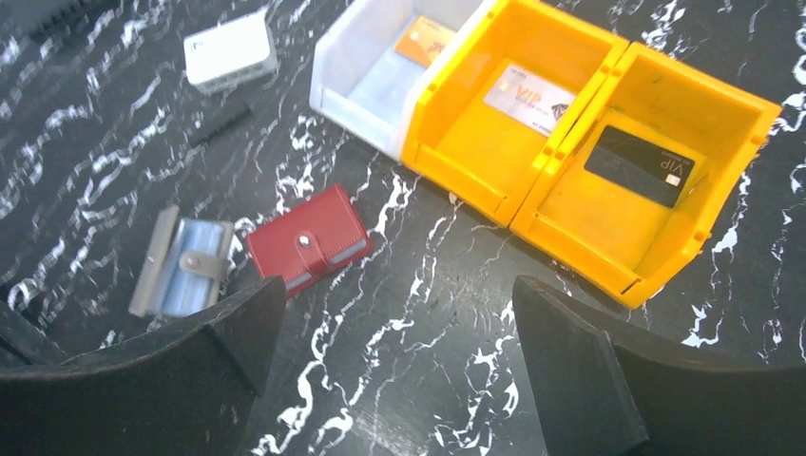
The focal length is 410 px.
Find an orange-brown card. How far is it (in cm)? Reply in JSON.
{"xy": [427, 37], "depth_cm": 46.1}
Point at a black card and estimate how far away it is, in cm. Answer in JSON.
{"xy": [628, 161], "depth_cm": 38.7}
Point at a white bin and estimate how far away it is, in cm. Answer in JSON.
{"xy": [371, 83], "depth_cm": 46.0}
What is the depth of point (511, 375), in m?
0.355
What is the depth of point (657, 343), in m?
0.081
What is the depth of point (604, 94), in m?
0.327
